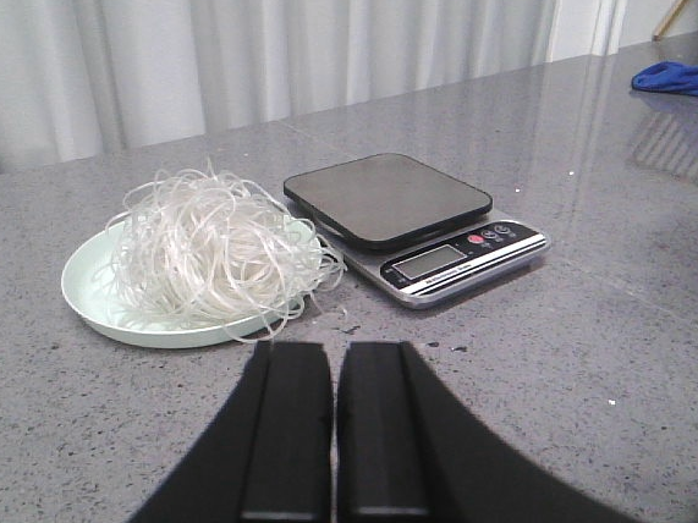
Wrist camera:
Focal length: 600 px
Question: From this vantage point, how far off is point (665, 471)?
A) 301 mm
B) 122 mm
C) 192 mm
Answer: A) 301 mm

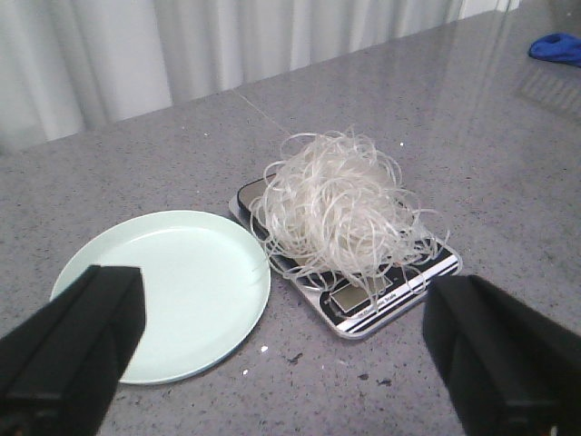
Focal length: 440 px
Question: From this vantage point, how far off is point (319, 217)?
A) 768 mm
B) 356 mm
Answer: B) 356 mm

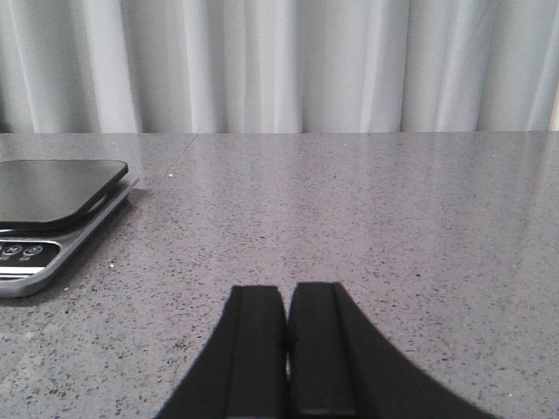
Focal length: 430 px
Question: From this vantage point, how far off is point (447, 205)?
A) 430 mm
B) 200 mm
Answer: A) 430 mm

